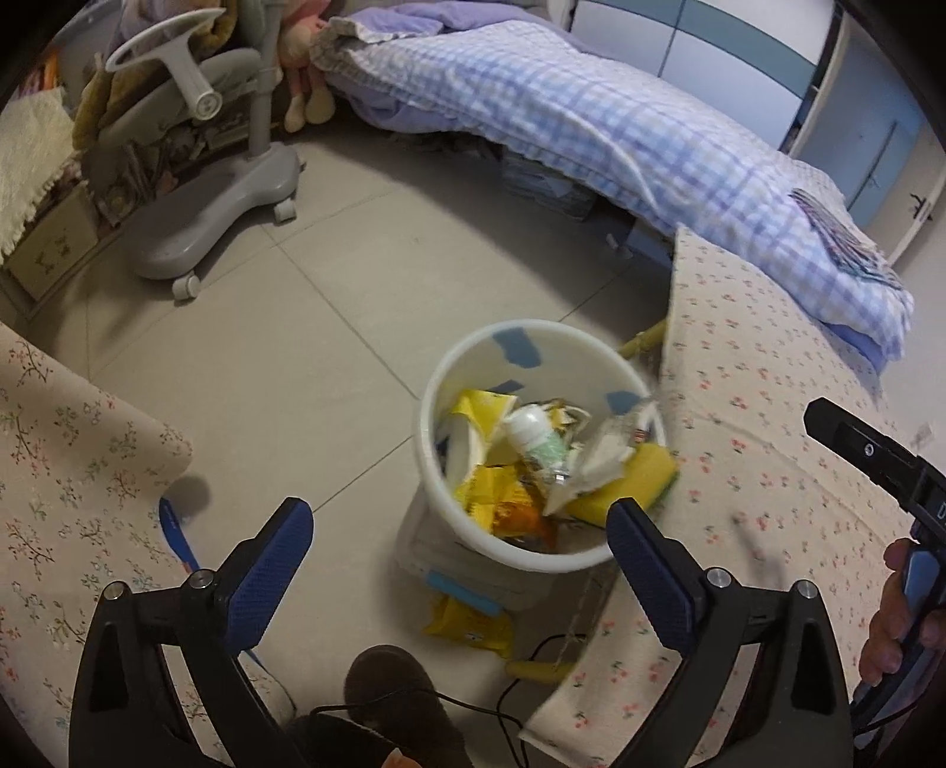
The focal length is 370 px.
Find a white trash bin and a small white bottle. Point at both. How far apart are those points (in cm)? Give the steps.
White trash bin: at (527, 358), depth ≈ 31.3 cm
Small white bottle: at (530, 433), depth ≈ 28.0 cm
Difference in the image plane ≈ 6.2 cm
Depth difference = 31.3 − 28.0 = 3.3 cm
Total distance = √(difference in the image plane² + depth difference²) = √(6.2² + 3.3²) = 7.0 cm
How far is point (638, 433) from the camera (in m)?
0.229
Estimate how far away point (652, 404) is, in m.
0.259
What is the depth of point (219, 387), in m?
0.548
